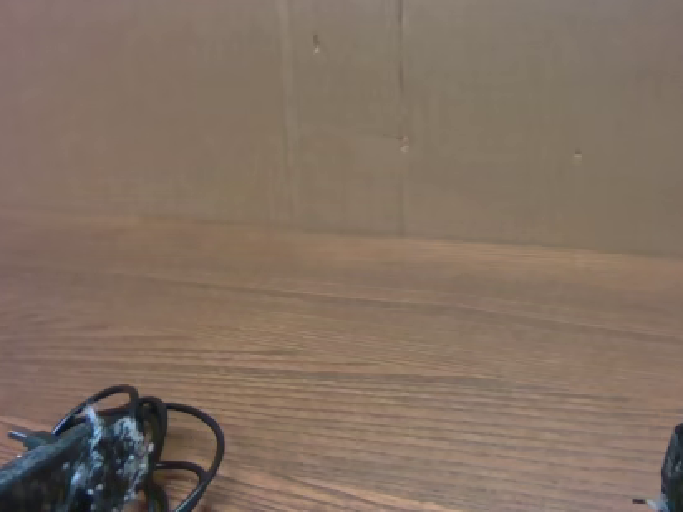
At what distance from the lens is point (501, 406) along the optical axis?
368 mm

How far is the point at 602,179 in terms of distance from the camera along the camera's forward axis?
0.546 metres

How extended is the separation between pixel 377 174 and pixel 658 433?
412 mm

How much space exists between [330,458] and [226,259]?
0.340m

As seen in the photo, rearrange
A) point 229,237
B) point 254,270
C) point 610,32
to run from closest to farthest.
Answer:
point 610,32 → point 254,270 → point 229,237

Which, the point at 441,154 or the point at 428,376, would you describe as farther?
the point at 441,154

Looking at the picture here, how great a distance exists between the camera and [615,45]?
493 mm

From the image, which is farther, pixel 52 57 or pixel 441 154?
pixel 52 57

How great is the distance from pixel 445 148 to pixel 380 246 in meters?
0.136

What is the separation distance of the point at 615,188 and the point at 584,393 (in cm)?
27.2

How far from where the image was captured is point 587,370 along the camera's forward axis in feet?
1.289

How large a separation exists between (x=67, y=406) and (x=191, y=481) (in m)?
0.138

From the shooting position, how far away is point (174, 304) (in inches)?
21.63

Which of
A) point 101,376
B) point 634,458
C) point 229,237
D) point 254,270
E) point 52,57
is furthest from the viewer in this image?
point 52,57

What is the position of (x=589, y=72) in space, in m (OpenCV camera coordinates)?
(0.248, -0.185, 0.511)

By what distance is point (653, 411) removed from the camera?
346mm

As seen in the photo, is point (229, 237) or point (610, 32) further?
point (229, 237)

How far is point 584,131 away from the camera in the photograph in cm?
53.5

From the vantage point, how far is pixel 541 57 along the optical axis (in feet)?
1.714

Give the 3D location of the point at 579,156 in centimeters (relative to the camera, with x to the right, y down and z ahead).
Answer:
(25.4, -10.6, 54.6)

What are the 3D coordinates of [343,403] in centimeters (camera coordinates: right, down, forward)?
(0.3, 10.6, 39.0)

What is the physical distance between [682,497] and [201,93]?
2.248ft

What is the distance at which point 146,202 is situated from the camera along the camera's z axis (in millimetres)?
787
